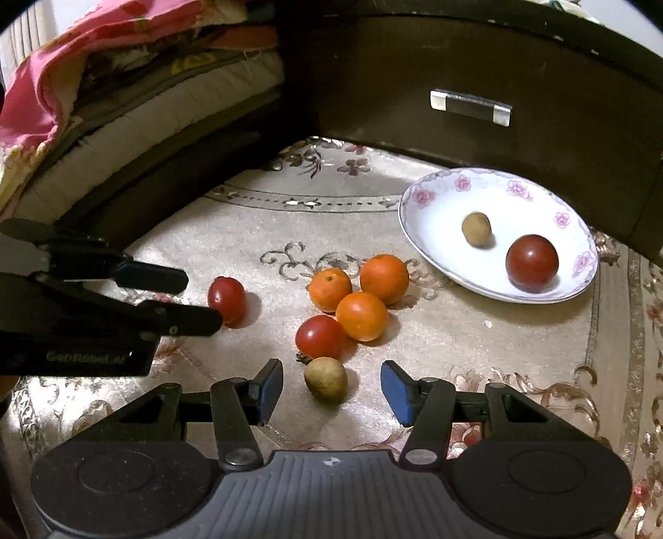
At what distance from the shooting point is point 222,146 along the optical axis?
35.6 centimetres

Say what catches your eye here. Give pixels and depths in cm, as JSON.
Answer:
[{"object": "white floral plate", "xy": [427, 216], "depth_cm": 26.0}, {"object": "small brown fruit", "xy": [477, 230], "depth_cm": 22.7}, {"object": "lone red tomato", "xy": [227, 299], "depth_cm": 20.4}, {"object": "dark red tomato", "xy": [531, 262], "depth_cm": 18.0}, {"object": "metal handle", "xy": [470, 108], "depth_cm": 25.1}]

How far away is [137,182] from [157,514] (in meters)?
0.35

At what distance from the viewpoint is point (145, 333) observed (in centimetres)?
11.7

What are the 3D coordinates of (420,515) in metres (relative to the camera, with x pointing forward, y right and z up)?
(0.039, 0.014, -0.037)

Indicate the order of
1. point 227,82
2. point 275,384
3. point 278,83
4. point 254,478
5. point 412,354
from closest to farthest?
point 254,478
point 275,384
point 412,354
point 227,82
point 278,83

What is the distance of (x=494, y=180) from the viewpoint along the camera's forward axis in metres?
0.27

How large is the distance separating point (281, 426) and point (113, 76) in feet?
1.30

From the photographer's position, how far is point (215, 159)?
1.157 feet

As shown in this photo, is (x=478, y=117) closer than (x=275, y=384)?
No

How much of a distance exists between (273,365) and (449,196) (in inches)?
9.60

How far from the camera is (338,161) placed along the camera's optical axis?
369 millimetres

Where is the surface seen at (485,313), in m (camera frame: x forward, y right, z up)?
(0.201, 0.109, -0.016)

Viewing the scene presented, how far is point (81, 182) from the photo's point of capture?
223mm

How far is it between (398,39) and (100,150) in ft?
1.13

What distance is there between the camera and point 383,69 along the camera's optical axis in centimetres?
28.8

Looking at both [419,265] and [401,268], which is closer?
[401,268]

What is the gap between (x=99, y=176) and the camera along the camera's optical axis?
0.785ft
